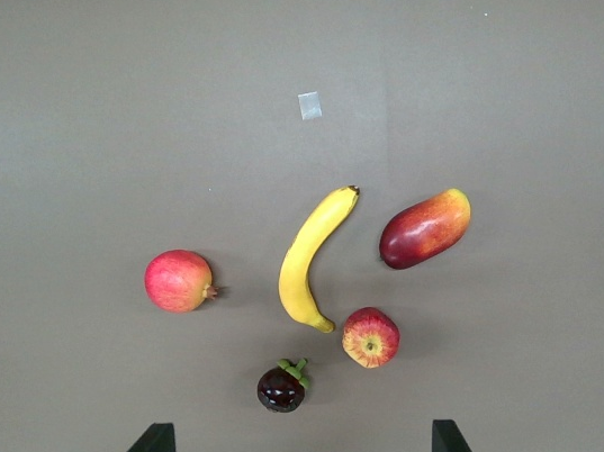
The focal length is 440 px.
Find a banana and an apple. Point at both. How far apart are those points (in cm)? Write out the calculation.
Banana: at (310, 256), depth ≈ 53.9 cm
Apple: at (370, 337), depth ≈ 51.9 cm
Offset across the image ≈ 12.0 cm
Depth offset = 53.9 − 51.9 = 2.0 cm
Distance = √(offset across the image² + depth offset²) = √(12.0² + 2.0²) = 12.2 cm
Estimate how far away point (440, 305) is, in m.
0.570
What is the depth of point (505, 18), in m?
0.500
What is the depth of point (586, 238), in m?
0.544
